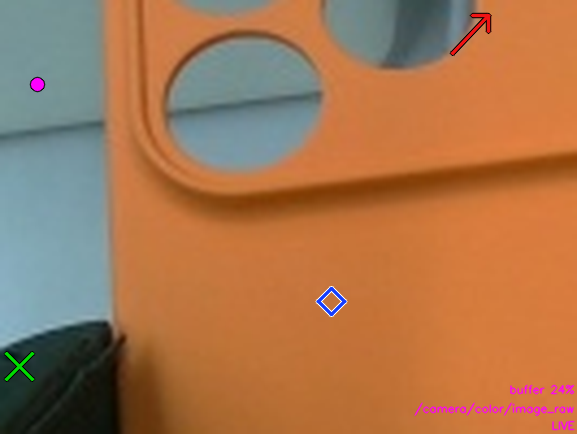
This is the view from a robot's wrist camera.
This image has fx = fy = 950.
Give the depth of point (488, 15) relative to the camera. Its depth is about 0.097 m.
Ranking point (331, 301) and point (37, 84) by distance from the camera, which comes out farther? Point (37, 84) sits farther back.
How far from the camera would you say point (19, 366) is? About 0.083 m from the camera.
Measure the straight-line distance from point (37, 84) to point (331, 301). Estimated: 0.230 m.
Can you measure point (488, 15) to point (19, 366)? Roughly 0.057 m in a straight line.
